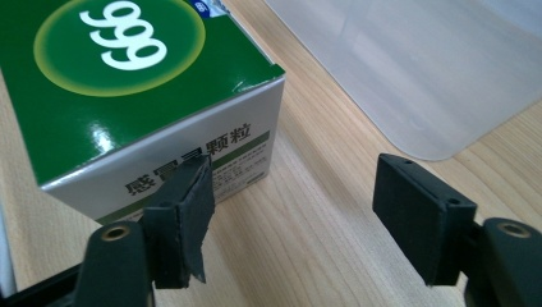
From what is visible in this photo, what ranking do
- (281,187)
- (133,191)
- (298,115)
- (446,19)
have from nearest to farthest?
(133,191) → (281,187) → (298,115) → (446,19)

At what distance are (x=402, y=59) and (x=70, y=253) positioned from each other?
245 millimetres

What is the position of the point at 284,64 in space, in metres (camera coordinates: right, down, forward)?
(0.010, -0.064, 0.201)

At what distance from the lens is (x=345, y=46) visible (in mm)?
216

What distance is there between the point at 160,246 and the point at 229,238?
8.2cm

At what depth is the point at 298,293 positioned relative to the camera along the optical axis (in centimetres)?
13.0

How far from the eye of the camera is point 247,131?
8.6 cm

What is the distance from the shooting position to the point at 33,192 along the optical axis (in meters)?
0.14

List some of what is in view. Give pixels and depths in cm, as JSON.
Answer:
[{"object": "box", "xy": [129, 96], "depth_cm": 7.7}]

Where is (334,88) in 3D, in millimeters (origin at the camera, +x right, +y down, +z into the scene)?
(45, -45, 194)

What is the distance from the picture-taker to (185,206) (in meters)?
0.06

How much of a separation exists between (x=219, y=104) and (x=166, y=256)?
4.1 cm

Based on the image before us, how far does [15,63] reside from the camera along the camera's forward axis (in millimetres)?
83

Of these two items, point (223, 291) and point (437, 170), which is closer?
point (223, 291)

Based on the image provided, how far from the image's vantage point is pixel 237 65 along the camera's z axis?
7.4 centimetres

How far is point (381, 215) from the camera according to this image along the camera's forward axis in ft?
0.32

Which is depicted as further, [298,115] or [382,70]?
[382,70]

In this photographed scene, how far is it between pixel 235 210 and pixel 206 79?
0.272 ft
